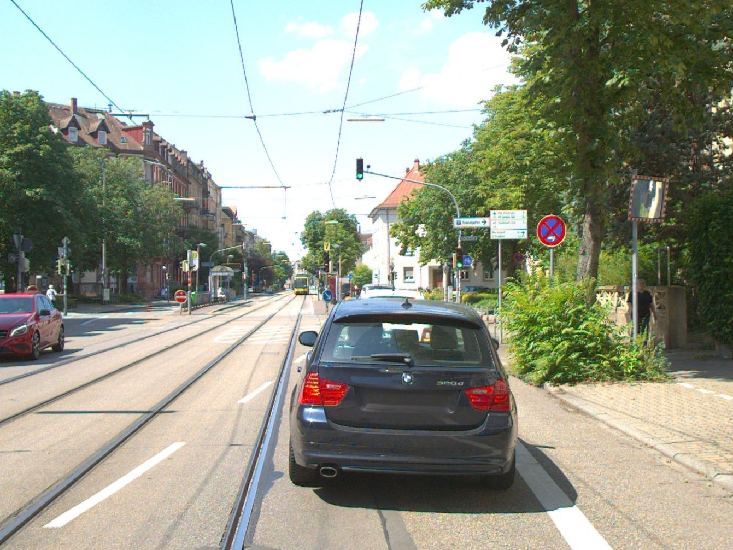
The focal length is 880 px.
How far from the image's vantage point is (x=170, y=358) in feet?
62.7

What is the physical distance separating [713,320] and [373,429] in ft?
44.4

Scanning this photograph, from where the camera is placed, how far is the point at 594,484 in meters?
7.22

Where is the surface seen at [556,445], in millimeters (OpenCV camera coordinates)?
(1961, 1675, 9065)

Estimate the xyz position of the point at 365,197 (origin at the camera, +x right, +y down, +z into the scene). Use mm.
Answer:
(-27, -5929, 70926)

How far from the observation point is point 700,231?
57.7ft

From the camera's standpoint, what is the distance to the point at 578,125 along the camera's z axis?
15.3m

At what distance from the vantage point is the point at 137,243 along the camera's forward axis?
238 ft

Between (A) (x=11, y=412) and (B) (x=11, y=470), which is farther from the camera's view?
(A) (x=11, y=412)

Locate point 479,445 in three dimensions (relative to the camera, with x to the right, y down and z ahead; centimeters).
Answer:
(77, 111, 601)

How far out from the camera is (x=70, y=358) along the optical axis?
19.7 m

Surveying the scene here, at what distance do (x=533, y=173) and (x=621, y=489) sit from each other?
36.2 metres

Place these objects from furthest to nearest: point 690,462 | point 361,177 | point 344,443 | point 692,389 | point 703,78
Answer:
point 361,177
point 703,78
point 692,389
point 690,462
point 344,443

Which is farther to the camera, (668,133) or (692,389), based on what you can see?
(668,133)

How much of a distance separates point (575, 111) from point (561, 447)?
25.3 ft

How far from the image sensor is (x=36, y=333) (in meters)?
19.7

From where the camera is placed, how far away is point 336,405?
242 inches

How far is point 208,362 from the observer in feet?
59.0

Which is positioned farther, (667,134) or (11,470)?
(667,134)

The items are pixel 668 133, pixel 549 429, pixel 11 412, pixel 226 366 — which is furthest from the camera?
pixel 668 133

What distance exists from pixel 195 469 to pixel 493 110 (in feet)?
127

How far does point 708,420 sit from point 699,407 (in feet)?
3.50

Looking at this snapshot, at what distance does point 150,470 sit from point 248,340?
18118 millimetres
